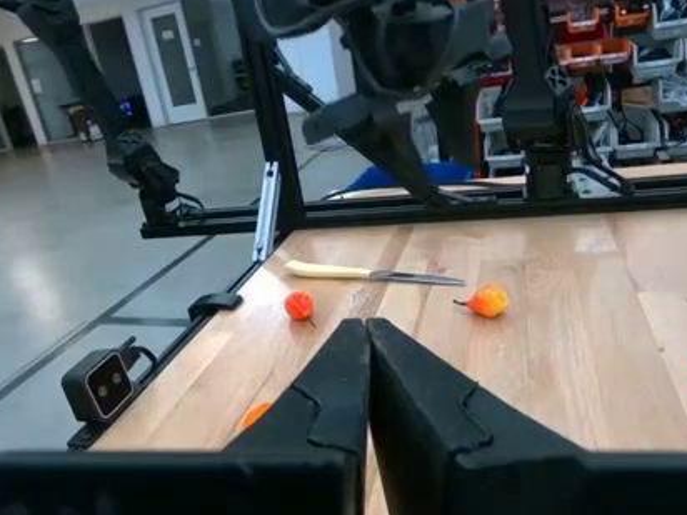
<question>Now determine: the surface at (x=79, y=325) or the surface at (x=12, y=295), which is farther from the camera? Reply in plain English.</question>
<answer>The surface at (x=12, y=295), by depth.</answer>
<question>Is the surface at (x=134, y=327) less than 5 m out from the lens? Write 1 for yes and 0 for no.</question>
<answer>1</answer>
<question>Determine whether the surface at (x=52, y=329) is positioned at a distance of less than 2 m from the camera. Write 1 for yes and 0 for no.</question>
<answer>0</answer>
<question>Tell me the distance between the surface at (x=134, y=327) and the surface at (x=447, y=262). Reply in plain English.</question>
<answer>They're about 2.12 m apart.</answer>
